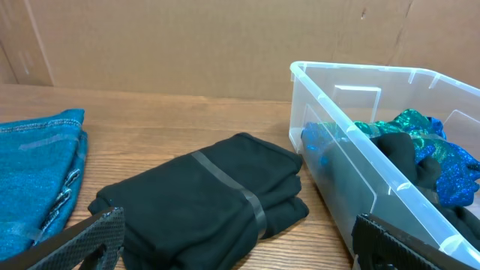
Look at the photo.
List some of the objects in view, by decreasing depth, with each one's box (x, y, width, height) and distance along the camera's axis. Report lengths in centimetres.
1. clear plastic bin: [290, 62, 190, 206]; 45.3 cm
2. blue sequin fabric: [302, 109, 178, 97]; 30.7 cm
3. blue folded denim: [0, 110, 87, 150]; 29.6 cm
4. black folded cloth: [88, 134, 220, 135]; 25.2 cm

